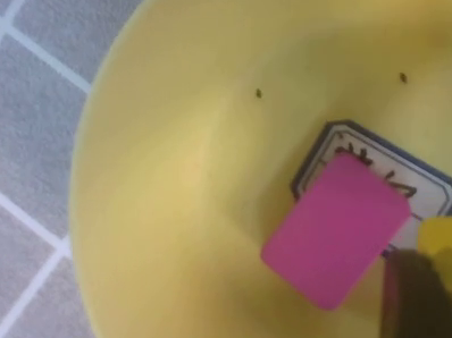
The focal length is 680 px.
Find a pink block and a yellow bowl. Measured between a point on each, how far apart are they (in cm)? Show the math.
Pink block: at (342, 225), depth: about 15.9 cm
Yellow bowl: at (382, 10), depth: about 16.4 cm
Gap across the image: about 5.2 cm
Depth gap = 16.4 - 15.9 = 0.5 cm
Distance = sqrt(gap across the image^2 + depth gap^2) = sqrt(5.2^2 + 0.5^2) = 5.2 cm
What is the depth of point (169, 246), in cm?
16.1
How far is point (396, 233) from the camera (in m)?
0.168
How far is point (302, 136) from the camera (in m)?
0.172
